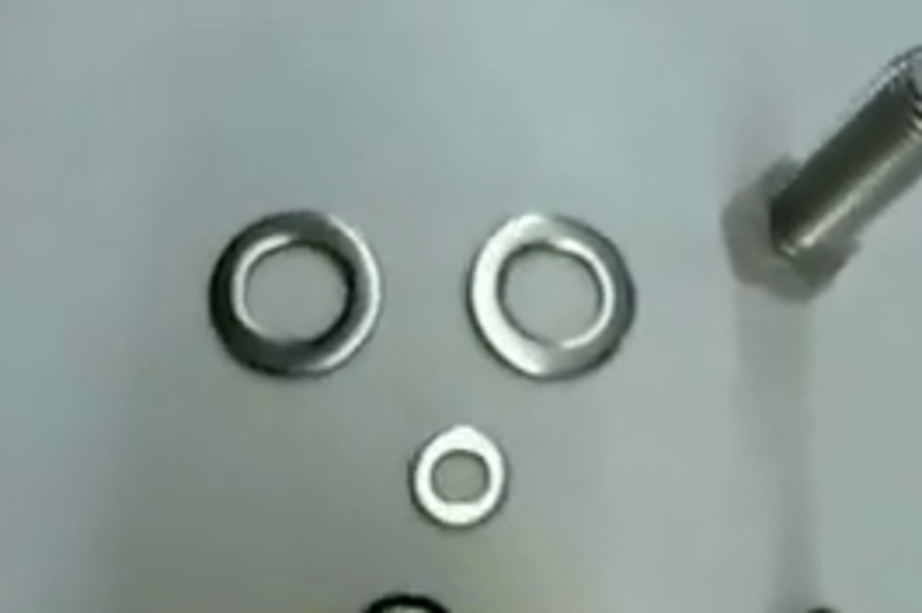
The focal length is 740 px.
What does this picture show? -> It shows three metal washers and a bolt on a pale, plain surface, with part of a dark, rounded object at the bottom edge.
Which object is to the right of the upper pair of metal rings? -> A metal bolt
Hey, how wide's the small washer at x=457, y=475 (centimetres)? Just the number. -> 1.8
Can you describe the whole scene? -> Two similar shiny metal rings sit side by side on a smooth, pale grey surface, with a smaller ring below and between them. A metal bolt stands on its head at the right, partly cut off by the edge of the photo. Part of a dark, curved object shows at the bottom edge.
